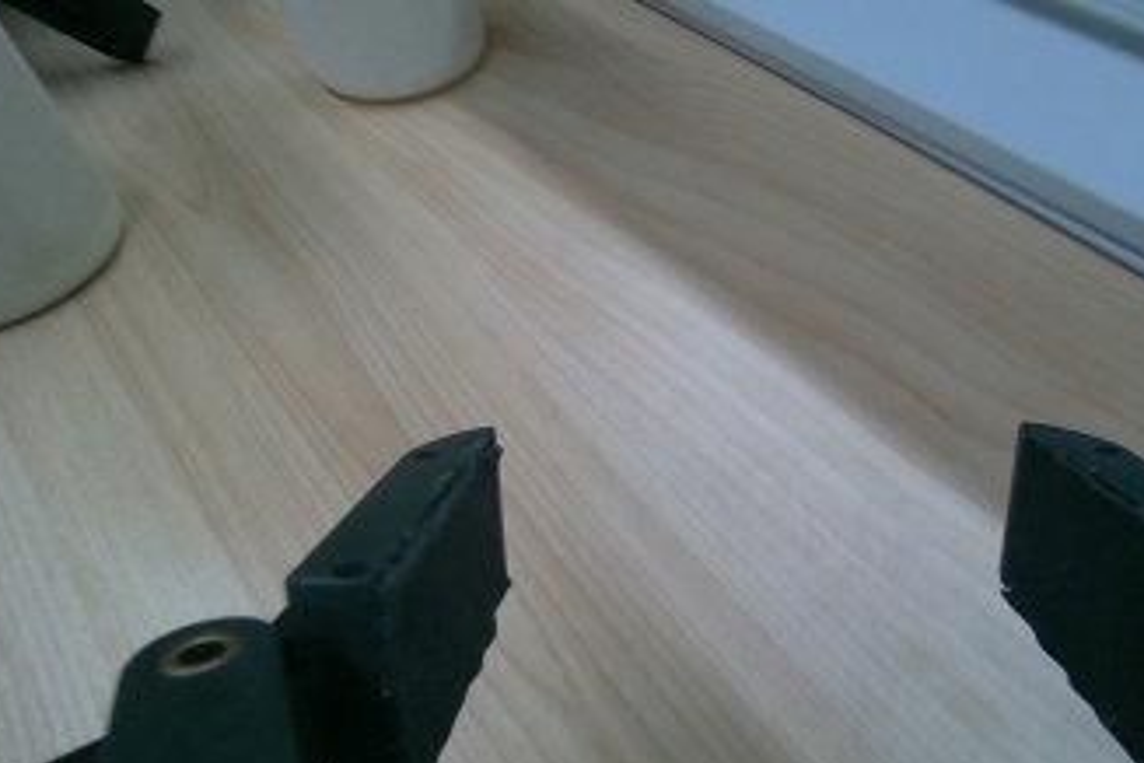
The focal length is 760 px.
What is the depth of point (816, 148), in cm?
24.5
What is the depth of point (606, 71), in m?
0.271
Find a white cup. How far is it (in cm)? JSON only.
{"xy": [386, 47], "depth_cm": 24.6}
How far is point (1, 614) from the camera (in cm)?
15.6
